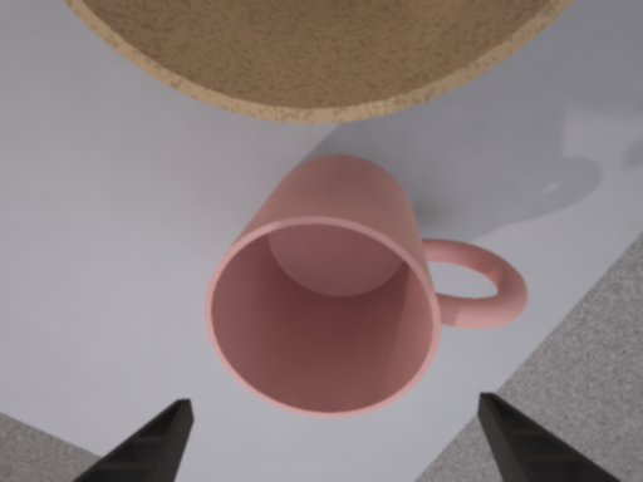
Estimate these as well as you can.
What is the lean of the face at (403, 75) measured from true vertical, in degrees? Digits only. 22
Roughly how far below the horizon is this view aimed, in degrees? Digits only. 66
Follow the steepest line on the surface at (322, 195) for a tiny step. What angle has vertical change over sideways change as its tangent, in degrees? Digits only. 90
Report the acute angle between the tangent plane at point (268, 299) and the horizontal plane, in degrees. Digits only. 90
